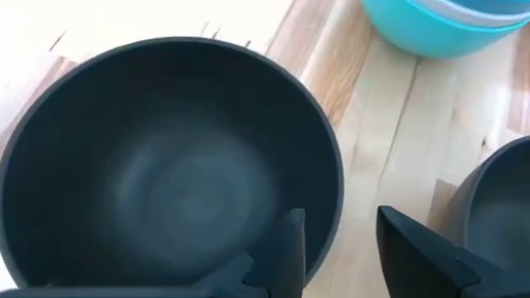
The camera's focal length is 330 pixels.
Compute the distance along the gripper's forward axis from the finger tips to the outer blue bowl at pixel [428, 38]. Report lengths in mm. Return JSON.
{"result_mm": 158}
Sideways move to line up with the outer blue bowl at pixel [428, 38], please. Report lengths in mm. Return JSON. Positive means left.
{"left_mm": -75}
